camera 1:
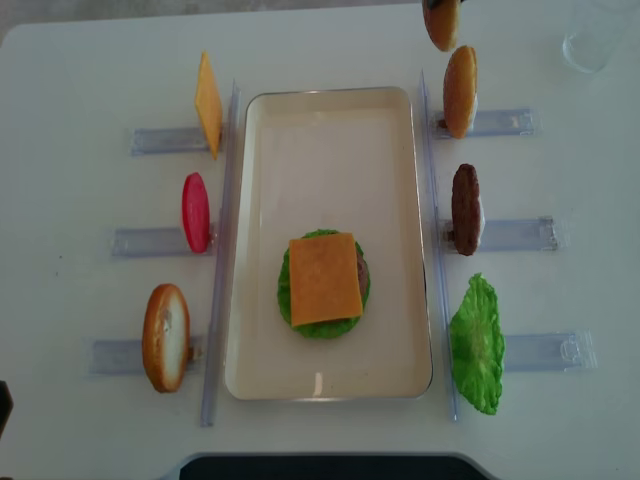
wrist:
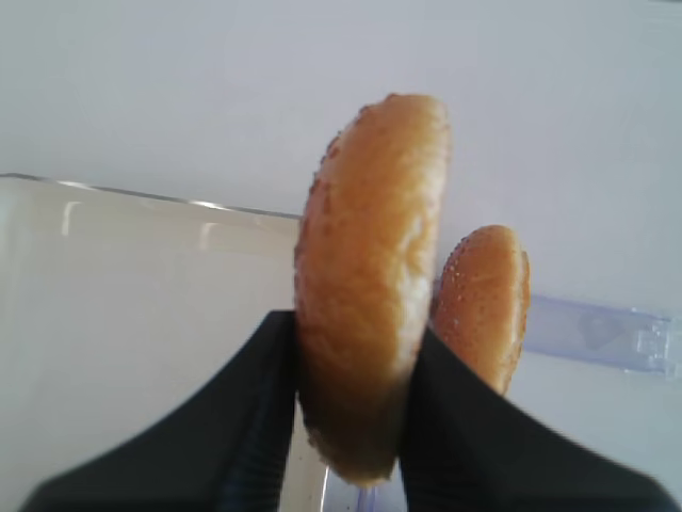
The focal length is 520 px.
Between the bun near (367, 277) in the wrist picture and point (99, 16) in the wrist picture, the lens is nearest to the bun near (367, 277) in the wrist picture.
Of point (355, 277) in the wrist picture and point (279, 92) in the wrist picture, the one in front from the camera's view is point (355, 277) in the wrist picture.
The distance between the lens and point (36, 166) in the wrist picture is 0.35 metres.
